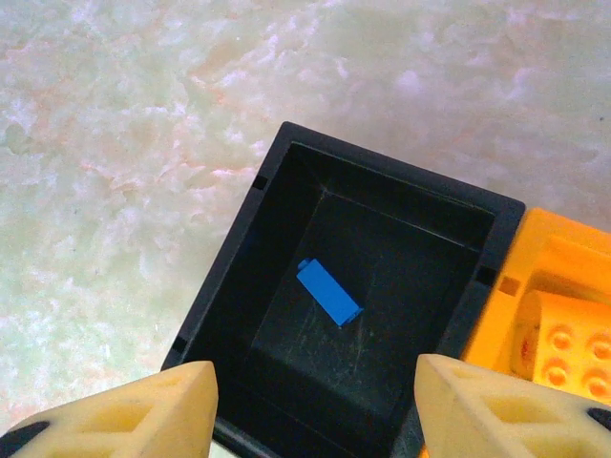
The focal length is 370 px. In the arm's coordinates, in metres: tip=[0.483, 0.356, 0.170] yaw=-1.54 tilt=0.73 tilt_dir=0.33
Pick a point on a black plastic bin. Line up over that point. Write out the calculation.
Black plastic bin: pixel (414, 240)
Going straight down, the gripper lands at: (377, 345)
Offset right in the picture ~ 0.028 m
Offset up in the picture ~ 0.063 m
Picture right, in the arm's axes = (cos(yaw), sin(yaw)) = (cos(-1.54), sin(-1.54)) = (0.031, -1.000)
Picture up, in the arm's axes = (-sin(yaw), cos(yaw)) = (1.000, 0.031)
Move = offset right * picture right + offset up * picture up = 0.028 * (0.031, -1.000) + 0.063 * (1.000, 0.031) = (0.064, -0.026) m
Goal = tip + move = (0.483, 0.356) + (0.064, -0.026) = (0.547, 0.330) m
Length of the move = sqrt(0.064**2 + (-0.026)**2) = 0.069 m
Lined up already (within 0.02 m)? 0.069 >= 0.02, so no
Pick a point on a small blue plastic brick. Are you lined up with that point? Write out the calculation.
Small blue plastic brick: pixel (329, 295)
Going straight down, the gripper lands at: (377, 345)
Offset right in the picture ~ -0.021 m
Offset up in the picture ~ 0.030 m
Picture right, in the arm's axes = (cos(yaw), sin(yaw)) = (cos(-1.54), sin(-1.54)) = (0.031, -1.000)
Picture up, in the arm's axes = (-sin(yaw), cos(yaw)) = (1.000, 0.031)
Move = offset right * picture right + offset up * picture up = -0.021 * (0.031, -1.000) + 0.030 * (1.000, 0.031) = (0.029, 0.022) m
Goal = tip + move = (0.483, 0.356) + (0.029, 0.022) = (0.512, 0.378) m
Length of the move = sqrt(0.029**2 + 0.022**2) = 0.036 m
Lined up (within 0.02 m)? 0.036 >= 0.02, so no
